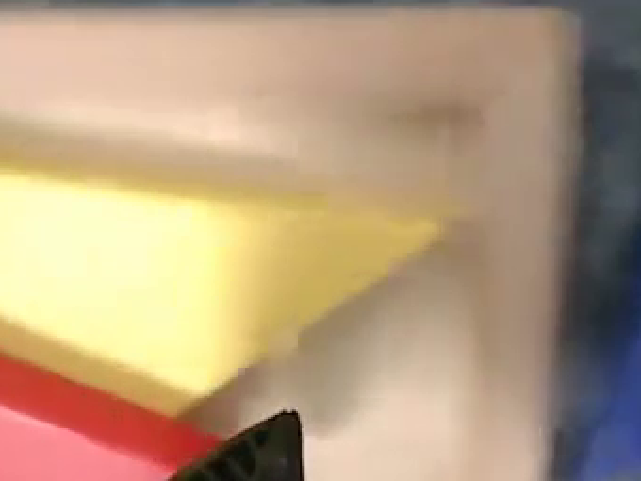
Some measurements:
- the depth at the point at x=549, y=82?
- 10.3 centimeters
- Range to the point at x=16, y=478?
- 12.6 centimeters
- the camera and the point at x=14, y=314 less than 9 centimeters apart?
- no
- What's the distance from my viewpoint to the point at x=232, y=70?
- 10.5 centimeters
- Q: distance between the point at x=72, y=389 and the point at x=14, y=314?
- 1.4 centimeters
- Estimate how far the point at x=16, y=478 lies from the point at x=163, y=402 in the physical scene.
- 2.4 centimeters
